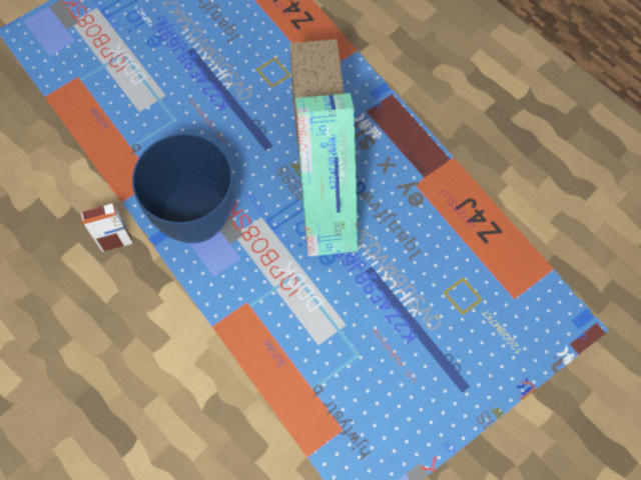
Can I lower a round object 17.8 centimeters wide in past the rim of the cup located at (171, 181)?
No
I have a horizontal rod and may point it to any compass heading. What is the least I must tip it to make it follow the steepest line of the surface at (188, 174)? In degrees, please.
About 74°
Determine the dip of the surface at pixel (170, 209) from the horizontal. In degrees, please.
About 0°
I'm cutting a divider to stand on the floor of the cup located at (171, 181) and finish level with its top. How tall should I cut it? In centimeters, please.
About 8.3 centimeters
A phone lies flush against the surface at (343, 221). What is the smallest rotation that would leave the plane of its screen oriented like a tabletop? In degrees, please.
About 60°
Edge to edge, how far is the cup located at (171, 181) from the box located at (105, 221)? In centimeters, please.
About 2.1 centimeters
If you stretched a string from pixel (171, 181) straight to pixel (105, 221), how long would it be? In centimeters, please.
About 9.4 centimeters
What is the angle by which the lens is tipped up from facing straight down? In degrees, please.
About 21°
